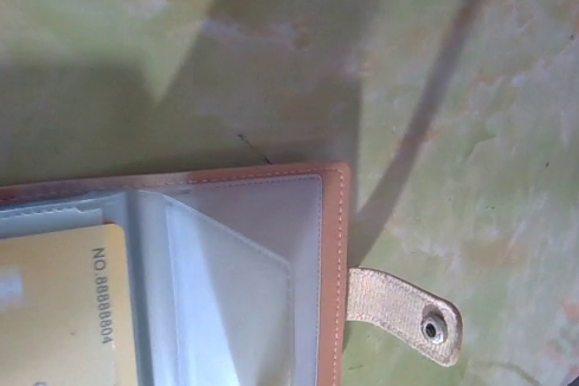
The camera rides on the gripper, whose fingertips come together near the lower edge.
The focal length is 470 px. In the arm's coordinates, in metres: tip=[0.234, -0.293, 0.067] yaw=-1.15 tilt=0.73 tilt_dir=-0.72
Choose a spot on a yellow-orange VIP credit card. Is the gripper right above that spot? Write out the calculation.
Yellow-orange VIP credit card: at (13, 355)
Going straight down, the gripper lands at: (210, 340)
Offset right in the image: about -0.041 m
Offset up in the image: about 0.002 m
Image right, in the arm's axes = (cos(yaw), sin(yaw)) = (cos(-1.15), sin(-1.15)) = (0.408, -0.913)
Image up, in the arm's axes = (-sin(yaw), cos(yaw)) = (0.913, 0.408)
Move = offset right * image right + offset up * image up = -0.041 * (0.408, -0.913) + 0.002 * (0.913, 0.408) = (-0.015, 0.038) m
Goal = tip + move = (0.234, -0.293) + (-0.015, 0.038) = (0.219, -0.255) m
Distance to move = sqrt((-0.015)^2 + 0.038^2) = 0.041 m
Lined up (within 0.02 m)? 0.041 >= 0.02, so no
